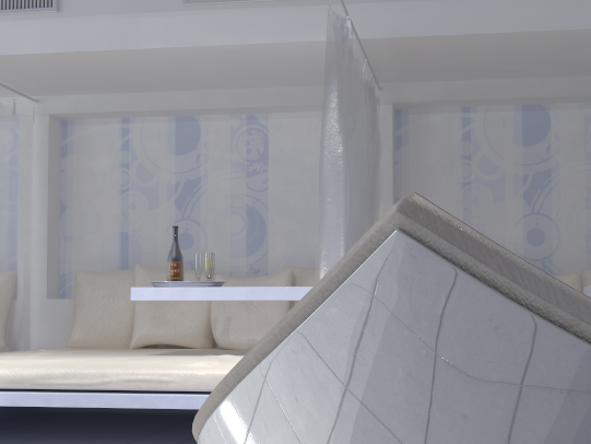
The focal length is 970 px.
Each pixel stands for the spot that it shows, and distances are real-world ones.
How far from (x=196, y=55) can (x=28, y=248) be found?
179 centimetres

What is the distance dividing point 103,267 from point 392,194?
6.43ft

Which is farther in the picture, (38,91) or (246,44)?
(38,91)

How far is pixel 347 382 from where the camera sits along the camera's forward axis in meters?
0.92

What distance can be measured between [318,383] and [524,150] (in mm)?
5184

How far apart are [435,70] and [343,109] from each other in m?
1.74

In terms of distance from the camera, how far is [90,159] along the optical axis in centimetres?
641

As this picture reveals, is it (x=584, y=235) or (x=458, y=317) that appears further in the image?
(x=584, y=235)

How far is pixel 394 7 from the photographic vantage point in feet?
16.1

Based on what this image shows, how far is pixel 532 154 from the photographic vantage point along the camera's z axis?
589cm

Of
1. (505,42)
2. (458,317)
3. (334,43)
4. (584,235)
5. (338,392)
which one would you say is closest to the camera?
(458,317)

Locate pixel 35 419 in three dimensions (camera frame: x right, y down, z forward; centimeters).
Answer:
(-151, 115, 563)

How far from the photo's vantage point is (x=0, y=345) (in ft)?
18.6

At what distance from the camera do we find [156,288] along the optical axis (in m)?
4.77

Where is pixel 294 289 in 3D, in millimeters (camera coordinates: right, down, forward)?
(-5, 323, 4645)

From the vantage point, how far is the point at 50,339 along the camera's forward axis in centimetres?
614

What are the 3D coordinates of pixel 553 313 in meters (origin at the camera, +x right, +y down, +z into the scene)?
(0.22, 0.08, 0.81)

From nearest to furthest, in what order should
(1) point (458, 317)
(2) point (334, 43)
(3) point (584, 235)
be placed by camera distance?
(1) point (458, 317), (2) point (334, 43), (3) point (584, 235)

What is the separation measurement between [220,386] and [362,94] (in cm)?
367

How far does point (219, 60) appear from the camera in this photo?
211 inches

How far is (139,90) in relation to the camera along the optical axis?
610 centimetres

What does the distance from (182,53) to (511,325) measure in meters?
4.57

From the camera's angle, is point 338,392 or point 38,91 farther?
point 38,91
